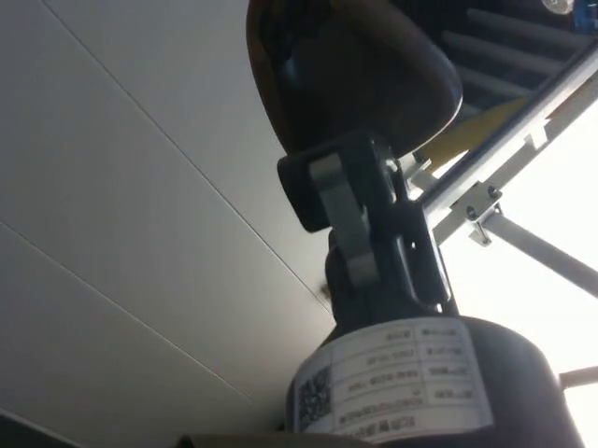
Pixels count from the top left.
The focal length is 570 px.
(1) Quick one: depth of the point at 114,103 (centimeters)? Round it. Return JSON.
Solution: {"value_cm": 138}
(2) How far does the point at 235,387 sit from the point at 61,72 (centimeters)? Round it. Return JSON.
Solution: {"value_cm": 126}
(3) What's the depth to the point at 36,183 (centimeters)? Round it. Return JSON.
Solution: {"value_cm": 140}
